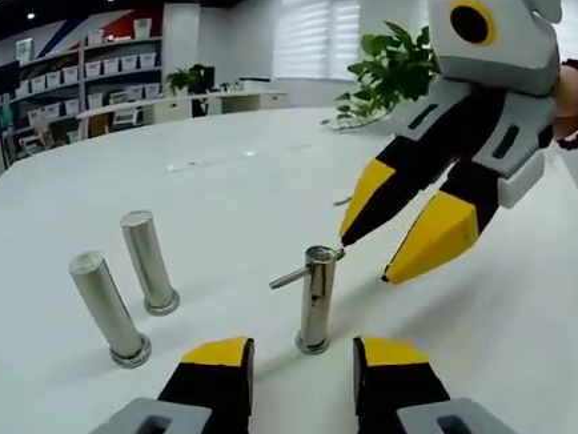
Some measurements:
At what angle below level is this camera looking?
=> Approximately 28 deg
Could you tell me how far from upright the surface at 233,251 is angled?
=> Approximately 90 deg
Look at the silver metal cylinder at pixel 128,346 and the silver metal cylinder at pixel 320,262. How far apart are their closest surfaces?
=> Approximately 8.2 cm
